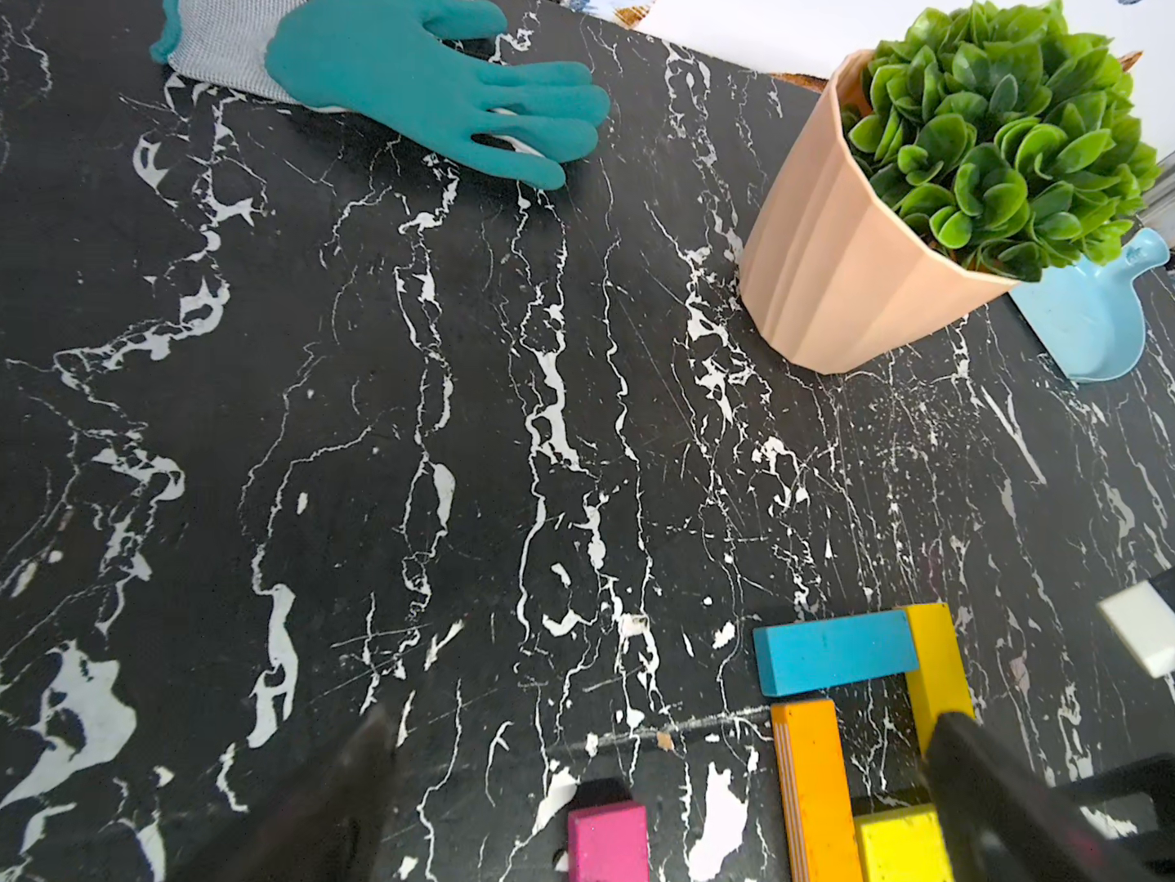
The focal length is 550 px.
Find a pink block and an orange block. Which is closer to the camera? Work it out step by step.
Pink block: pixel (606, 830), depth ≈ 21.2 cm
Orange block: pixel (819, 821), depth ≈ 24.3 cm
Compare the depths: 21.2 < 24.3
Closer to the camera: pink block
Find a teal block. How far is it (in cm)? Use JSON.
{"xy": [824, 654], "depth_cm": 27.3}
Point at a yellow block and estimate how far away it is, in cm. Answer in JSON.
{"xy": [906, 868], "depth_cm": 24.9}
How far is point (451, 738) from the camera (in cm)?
21.6
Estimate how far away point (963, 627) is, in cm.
32.9
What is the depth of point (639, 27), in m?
0.450
